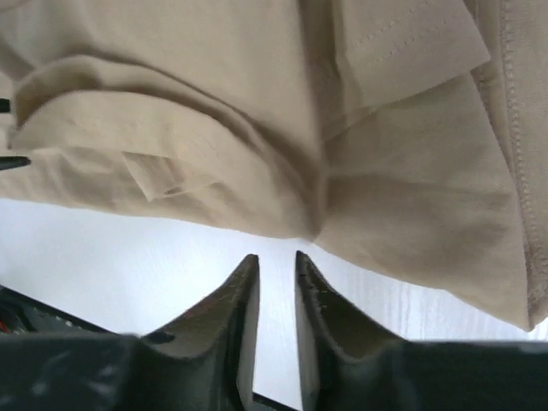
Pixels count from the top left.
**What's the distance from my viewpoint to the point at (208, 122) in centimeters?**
16.0

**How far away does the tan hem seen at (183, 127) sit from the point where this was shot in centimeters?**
16.7

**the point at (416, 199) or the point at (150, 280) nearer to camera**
point at (416, 199)

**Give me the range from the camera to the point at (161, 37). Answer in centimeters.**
15.7

